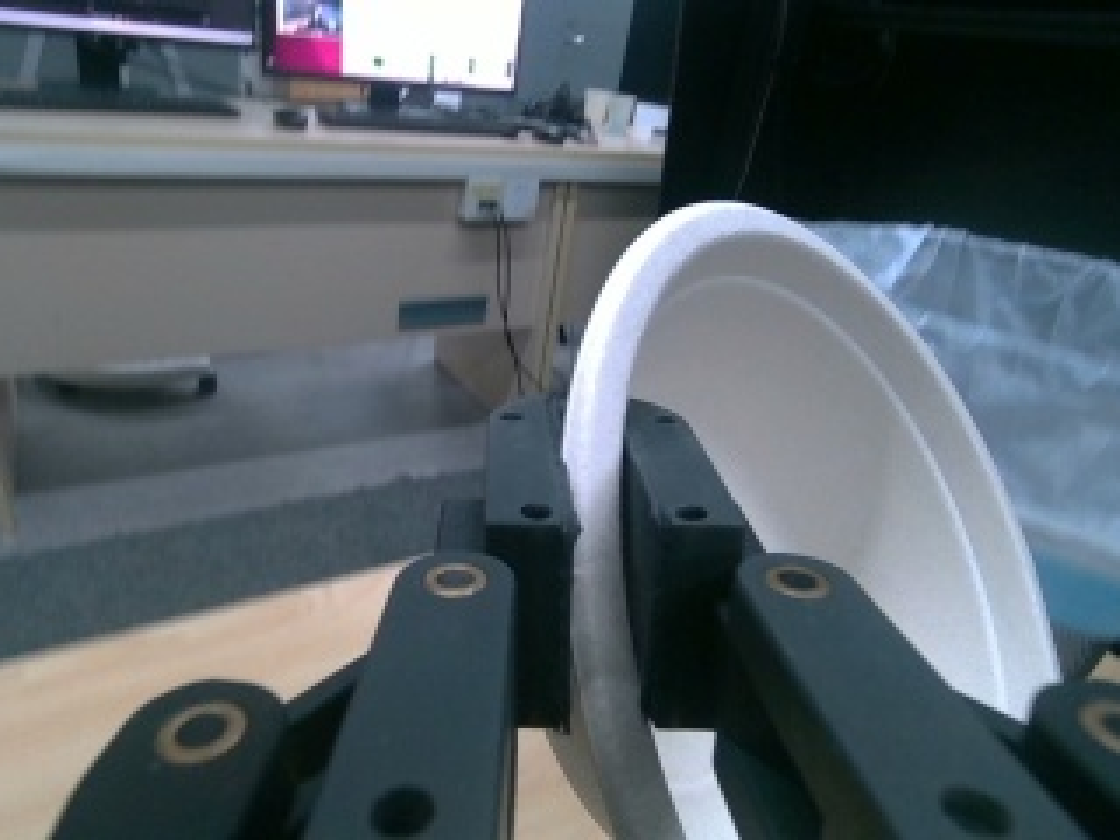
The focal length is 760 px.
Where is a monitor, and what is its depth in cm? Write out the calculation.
Position in the image: (393, 43)
Endpoints: (264, 50), (519, 50)
Apparent size = 519 - 264 = 255 px
Physical size ≈ 60.3 cm
Distance from the camera = focal length * physical size / apparent size = 760 * 60.3 / 255 = 179.7 cm
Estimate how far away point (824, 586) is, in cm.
7.0
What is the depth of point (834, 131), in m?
1.413
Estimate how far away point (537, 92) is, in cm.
194.5
